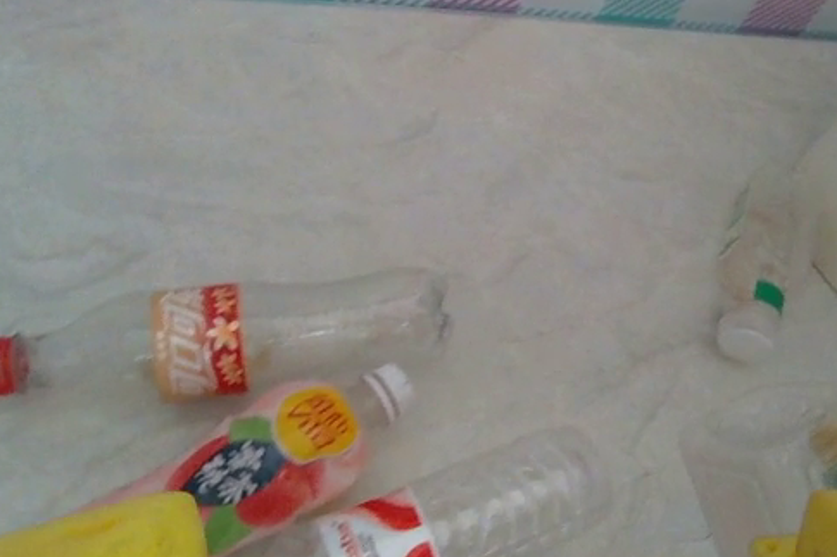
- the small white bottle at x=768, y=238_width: 60 millimetres
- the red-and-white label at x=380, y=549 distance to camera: 318 millimetres
